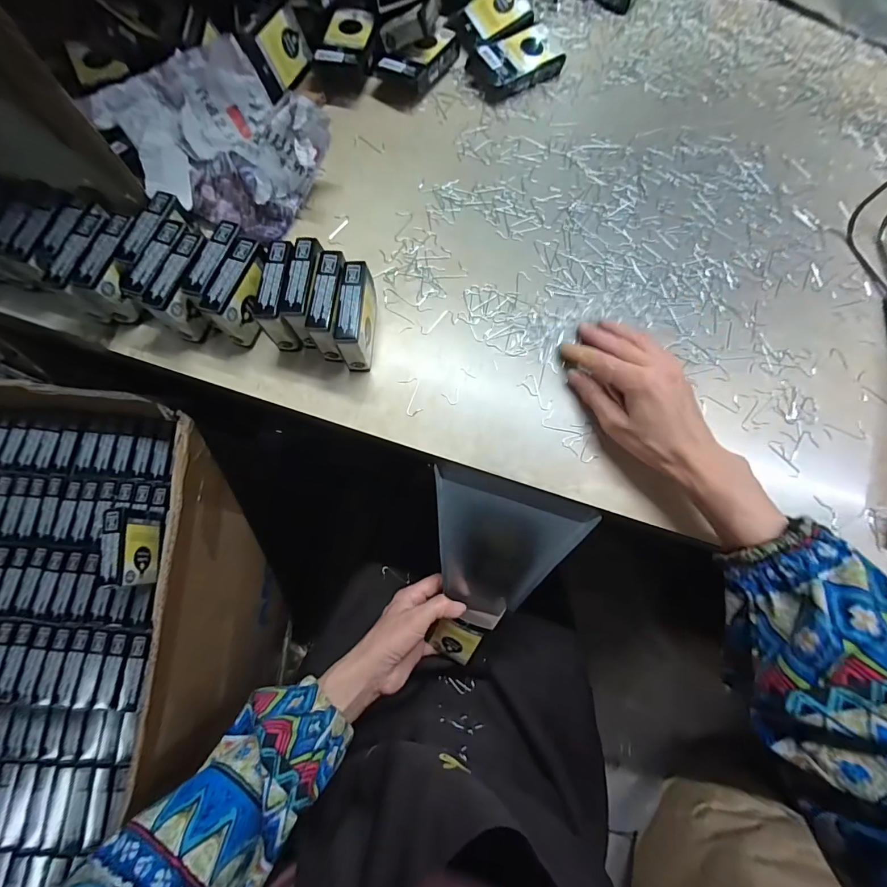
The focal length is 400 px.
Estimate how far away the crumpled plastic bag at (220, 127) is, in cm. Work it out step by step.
Opposite edges: (101, 88), (282, 236)
True span ≈ 22.9 cm
Apparent span = √((282 - 101)² + (236 - 88)²) = 234 px
Distance = focal length · true span / apparent span = 400 · 22.9 / 234 = 39.1 cm
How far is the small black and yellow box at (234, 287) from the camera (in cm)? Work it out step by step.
Opposite edges: (241, 238), (237, 344)
True span ≈ 9.4 cm
Apparent span = √((241 - 237)² + (344 - 238)²) = 106 px
Distance = focal length · true span / apparent span = 400 · 9.4 / 106 = 35.5 cm
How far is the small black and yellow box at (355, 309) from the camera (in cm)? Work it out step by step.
Opposite edges: (362, 261), (350, 370)
True span ≈ 9.5 cm
Apparent span = √((362 - 350)² + (370 - 261)²) = 110 px
Distance = focal length · true span / apparent span = 400 · 9.5 / 110 = 34.5 cm
